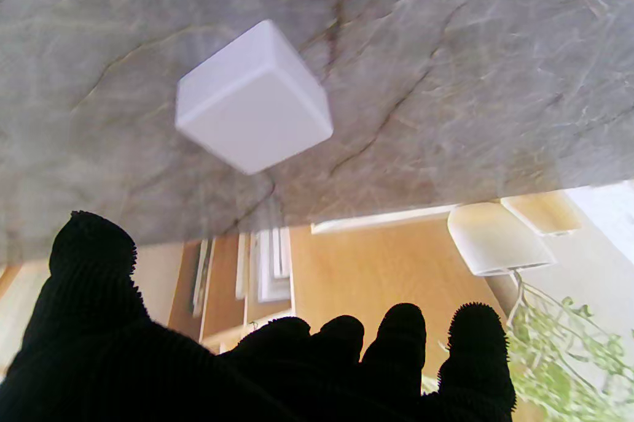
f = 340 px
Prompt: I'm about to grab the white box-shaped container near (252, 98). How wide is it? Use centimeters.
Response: 6.5 cm

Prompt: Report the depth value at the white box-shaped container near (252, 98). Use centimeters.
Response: 15.0 cm

